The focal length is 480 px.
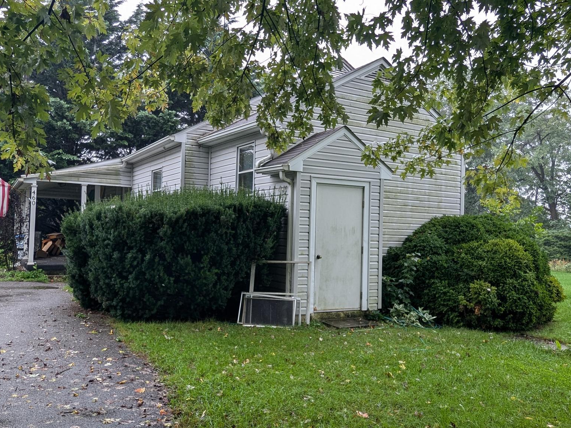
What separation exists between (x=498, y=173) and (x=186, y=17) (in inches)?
162

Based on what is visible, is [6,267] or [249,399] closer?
[249,399]

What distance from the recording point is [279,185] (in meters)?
8.78

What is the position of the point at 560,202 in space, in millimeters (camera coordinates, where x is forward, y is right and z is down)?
(37471, 20977, -899)

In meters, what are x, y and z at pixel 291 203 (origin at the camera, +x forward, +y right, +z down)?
(8.35, 0.10, -0.19)

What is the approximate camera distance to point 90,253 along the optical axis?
8086mm

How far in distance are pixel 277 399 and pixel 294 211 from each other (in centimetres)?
433

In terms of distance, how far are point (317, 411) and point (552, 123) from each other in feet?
123

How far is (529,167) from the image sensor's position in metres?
37.3

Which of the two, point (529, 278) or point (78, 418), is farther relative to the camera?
point (529, 278)

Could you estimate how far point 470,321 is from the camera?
27.3 feet

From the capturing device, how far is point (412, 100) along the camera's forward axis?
5.42m

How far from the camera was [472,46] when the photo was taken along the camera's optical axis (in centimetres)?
436

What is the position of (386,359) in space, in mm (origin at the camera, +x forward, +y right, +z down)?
(5835, 1209, 1753)

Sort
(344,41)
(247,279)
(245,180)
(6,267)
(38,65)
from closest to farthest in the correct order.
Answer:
1. (38,65)
2. (344,41)
3. (247,279)
4. (245,180)
5. (6,267)

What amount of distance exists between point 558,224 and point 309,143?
96.5 ft

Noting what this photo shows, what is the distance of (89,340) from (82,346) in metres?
0.39

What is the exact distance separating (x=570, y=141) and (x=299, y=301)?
35.9m

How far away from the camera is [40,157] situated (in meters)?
4.01

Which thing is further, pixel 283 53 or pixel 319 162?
pixel 319 162

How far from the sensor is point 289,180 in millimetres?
8272

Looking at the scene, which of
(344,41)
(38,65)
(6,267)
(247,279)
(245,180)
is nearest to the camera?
(38,65)

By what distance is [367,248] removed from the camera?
898 cm
